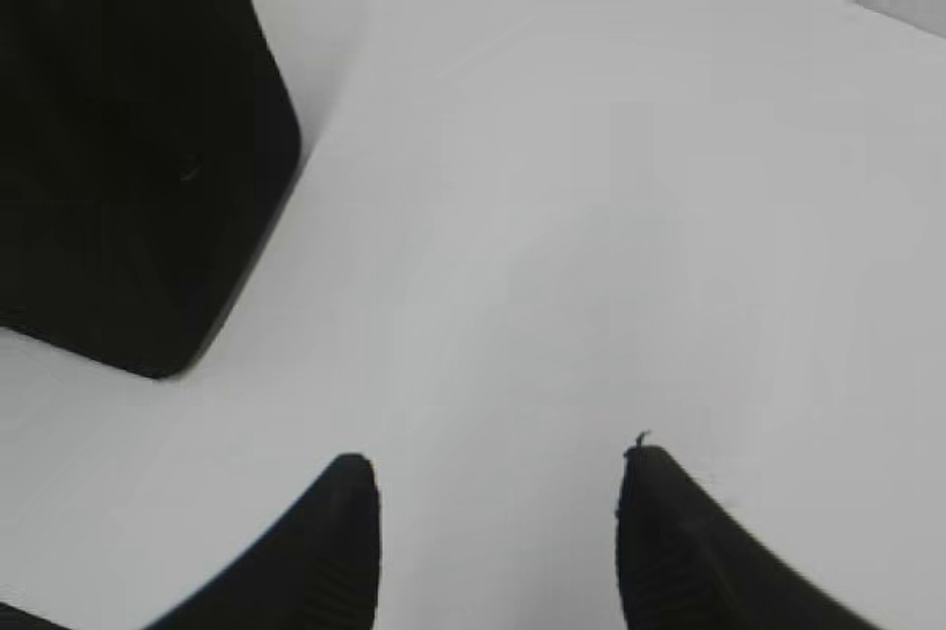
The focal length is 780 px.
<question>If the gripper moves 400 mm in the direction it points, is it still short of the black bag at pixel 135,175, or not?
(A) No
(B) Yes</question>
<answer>(A)</answer>
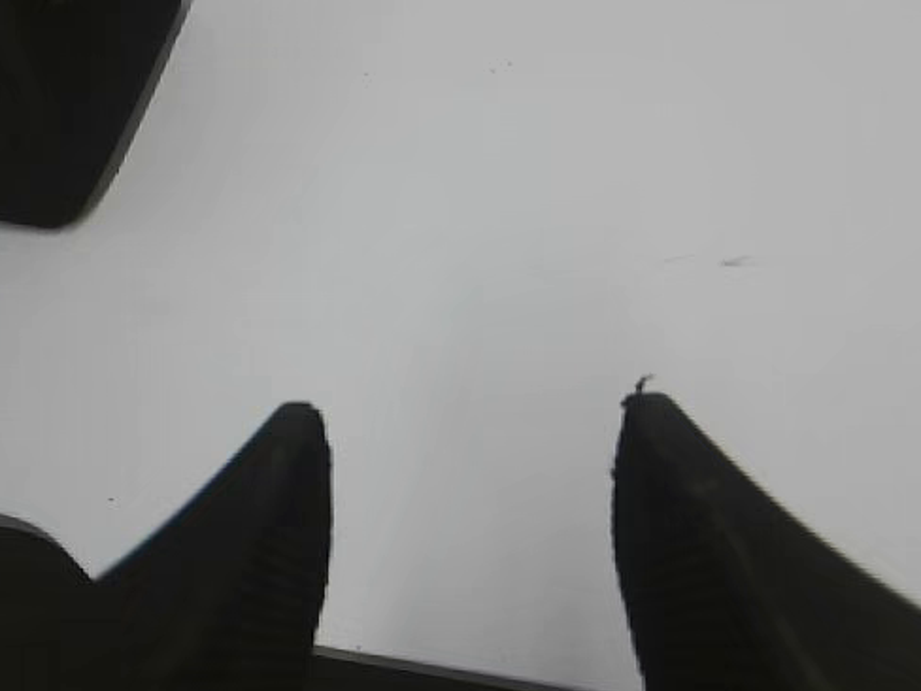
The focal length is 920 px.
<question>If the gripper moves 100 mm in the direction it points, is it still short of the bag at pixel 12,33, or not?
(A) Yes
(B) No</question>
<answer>(A)</answer>
